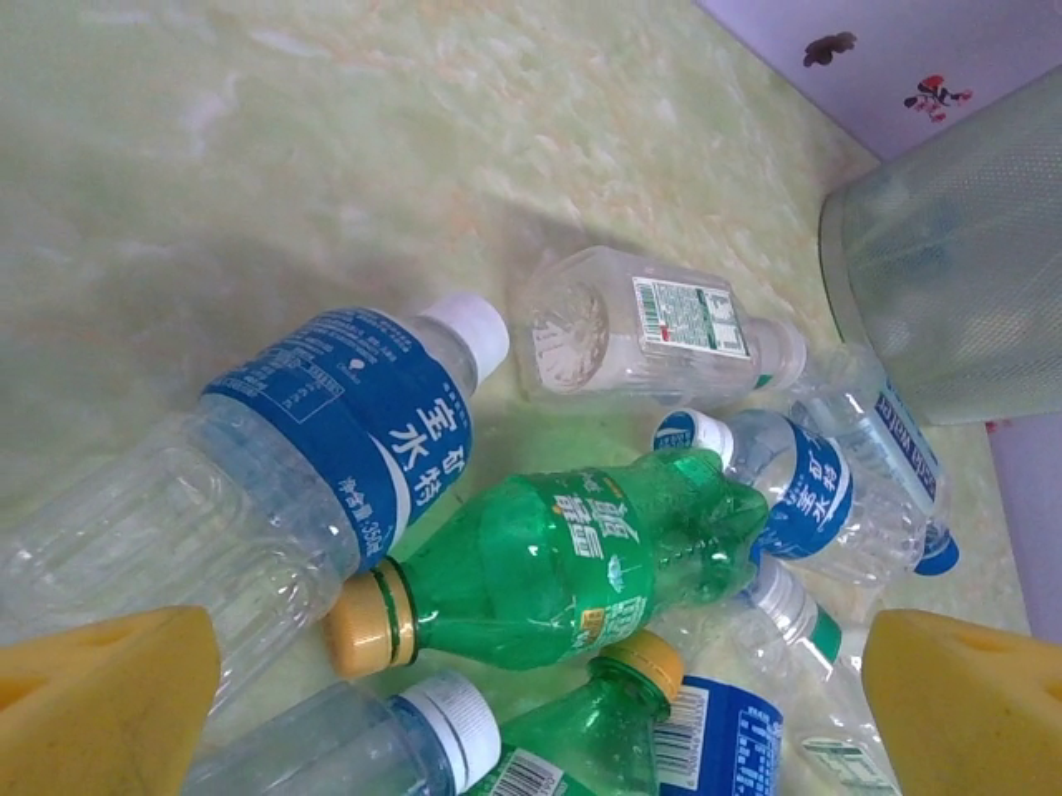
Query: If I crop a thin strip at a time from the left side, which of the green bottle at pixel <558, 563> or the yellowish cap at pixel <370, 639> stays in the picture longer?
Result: The green bottle
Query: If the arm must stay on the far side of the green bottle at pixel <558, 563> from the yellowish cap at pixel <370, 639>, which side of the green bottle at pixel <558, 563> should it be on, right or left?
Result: Right
